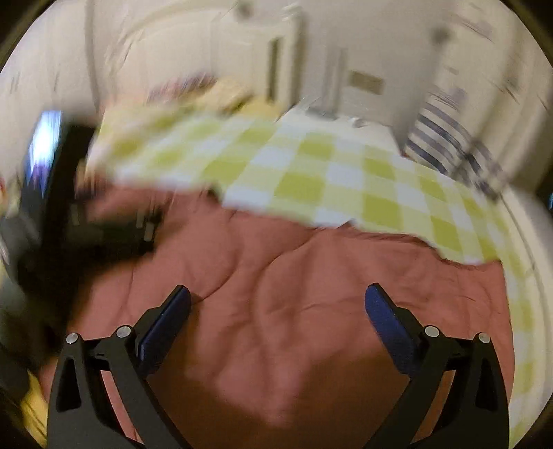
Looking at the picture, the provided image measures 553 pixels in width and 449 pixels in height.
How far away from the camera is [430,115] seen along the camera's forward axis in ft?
1.897

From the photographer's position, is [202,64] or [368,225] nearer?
[368,225]

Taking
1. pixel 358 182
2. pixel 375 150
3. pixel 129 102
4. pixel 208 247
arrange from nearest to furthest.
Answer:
pixel 208 247 → pixel 358 182 → pixel 375 150 → pixel 129 102

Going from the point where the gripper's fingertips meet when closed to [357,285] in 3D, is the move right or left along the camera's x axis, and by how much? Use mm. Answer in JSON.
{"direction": "right", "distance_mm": 52}

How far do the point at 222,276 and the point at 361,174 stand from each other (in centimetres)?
26.3

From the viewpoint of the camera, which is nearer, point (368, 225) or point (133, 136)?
point (368, 225)

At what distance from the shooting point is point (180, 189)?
225 millimetres

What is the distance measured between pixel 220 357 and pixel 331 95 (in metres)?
1.124

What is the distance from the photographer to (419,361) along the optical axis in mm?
54

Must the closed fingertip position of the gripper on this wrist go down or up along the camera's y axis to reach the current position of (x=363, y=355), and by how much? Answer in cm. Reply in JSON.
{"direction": "down", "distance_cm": 3.4}

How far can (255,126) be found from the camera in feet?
1.273

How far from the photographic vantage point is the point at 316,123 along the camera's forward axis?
80.7 centimetres

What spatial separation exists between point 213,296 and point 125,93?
1906mm

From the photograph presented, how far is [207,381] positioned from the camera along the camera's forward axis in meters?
0.084

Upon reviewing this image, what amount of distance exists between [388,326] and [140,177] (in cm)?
34.6

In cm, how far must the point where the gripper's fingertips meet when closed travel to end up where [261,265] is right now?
2.2

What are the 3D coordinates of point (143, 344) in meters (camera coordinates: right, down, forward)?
(-0.051, 0.044, 0.060)

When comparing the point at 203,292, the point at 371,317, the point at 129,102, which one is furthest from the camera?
the point at 129,102

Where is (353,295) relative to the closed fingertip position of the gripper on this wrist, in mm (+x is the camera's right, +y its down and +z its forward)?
(47, 8, 1)

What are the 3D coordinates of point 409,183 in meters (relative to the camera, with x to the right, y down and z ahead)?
(0.218, -0.074, 0.307)

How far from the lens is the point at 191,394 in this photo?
3.04 inches

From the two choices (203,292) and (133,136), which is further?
(133,136)

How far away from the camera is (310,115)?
33.61 inches

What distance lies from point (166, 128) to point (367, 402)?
51.7 centimetres

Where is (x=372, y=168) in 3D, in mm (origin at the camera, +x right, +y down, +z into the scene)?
(153, -98, 321)

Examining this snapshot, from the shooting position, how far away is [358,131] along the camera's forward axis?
2.621ft

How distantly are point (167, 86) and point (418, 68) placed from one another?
1.189 metres
